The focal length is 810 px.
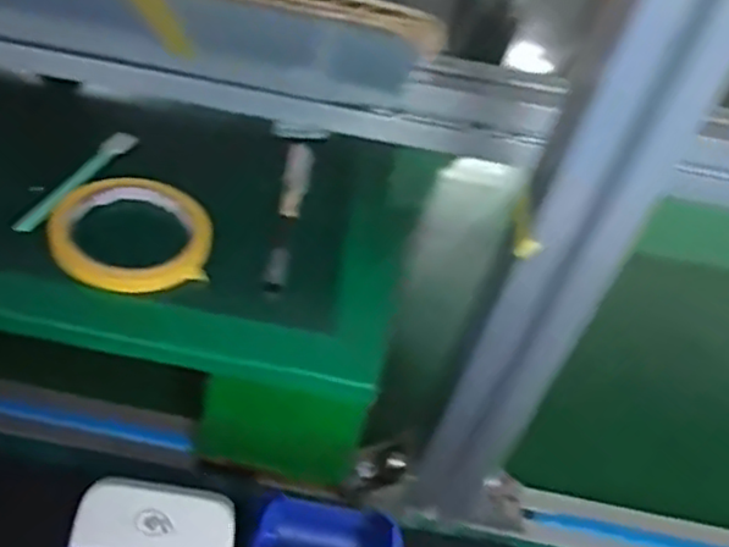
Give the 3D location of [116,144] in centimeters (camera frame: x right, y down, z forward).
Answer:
(-16.8, -8.7, 53.3)

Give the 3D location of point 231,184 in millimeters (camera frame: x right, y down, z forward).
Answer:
(-89, -59, 533)

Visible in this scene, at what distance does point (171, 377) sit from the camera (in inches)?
20.72

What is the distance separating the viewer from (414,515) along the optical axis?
1.652 feet

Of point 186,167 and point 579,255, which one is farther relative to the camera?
point 186,167

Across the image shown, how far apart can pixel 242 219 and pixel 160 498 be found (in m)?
0.185

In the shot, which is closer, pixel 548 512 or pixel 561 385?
pixel 548 512

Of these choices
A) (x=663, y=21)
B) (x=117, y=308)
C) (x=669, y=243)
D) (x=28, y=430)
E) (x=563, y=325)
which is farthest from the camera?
(x=669, y=243)

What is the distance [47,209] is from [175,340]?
0.121 m

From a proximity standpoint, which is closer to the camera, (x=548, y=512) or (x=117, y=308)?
(x=117, y=308)

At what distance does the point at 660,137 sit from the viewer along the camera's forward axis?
319mm

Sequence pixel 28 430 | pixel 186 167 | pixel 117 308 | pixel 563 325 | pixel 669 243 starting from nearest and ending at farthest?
pixel 563 325 < pixel 117 308 < pixel 28 430 < pixel 186 167 < pixel 669 243

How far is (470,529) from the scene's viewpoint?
0.501 metres

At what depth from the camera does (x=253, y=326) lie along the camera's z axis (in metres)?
0.452

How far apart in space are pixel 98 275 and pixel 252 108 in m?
0.139

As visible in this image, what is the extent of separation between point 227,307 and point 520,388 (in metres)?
0.165

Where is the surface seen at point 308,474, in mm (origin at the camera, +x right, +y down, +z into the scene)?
(-36, 128, 510)

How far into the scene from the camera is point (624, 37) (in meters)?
0.294

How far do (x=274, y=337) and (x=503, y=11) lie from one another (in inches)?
12.80

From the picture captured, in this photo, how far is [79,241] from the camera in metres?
0.456

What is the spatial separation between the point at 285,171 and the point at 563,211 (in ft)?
0.814

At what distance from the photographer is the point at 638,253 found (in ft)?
2.665

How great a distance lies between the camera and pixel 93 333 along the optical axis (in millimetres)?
427
